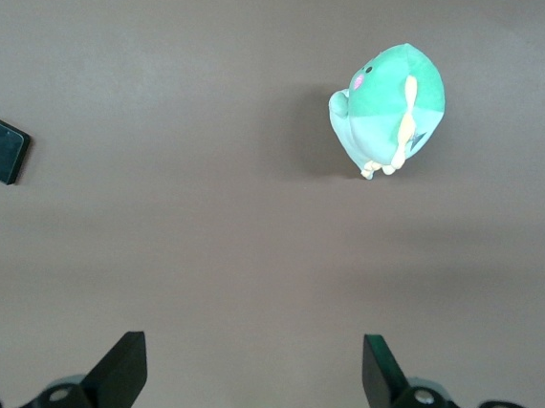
Q1. Let me know the depth of the spot at <286, 170>.
A. 109.5 cm B. 30.0 cm C. 57.3 cm
A1. C.

Q2. dist the spot at <126, 257> to the spot at <447, 255>?
A. 96.7 cm B. 52.1 cm C. 179.7 cm
A2. B.

Q3. Next, the distance between the spot at <253, 175> and the spot at <409, 14>.
A. 61.6 cm B. 32.5 cm
A3. B.

Q4. Which of these two is further from the camera: the spot at <126, 257>, the spot at <409, 14>?
A. the spot at <126, 257> B. the spot at <409, 14>
A4. A.

Q5. Would you say the spot at <253, 175> lies more than 100 cm from where the camera is?
A. Yes B. No
A5. B.

Q6. In the actual world, the spot at <7, 131> is how far from the spot at <289, 385>?
A. 39.7 cm B. 25.9 cm C. 60.9 cm
A6. C.

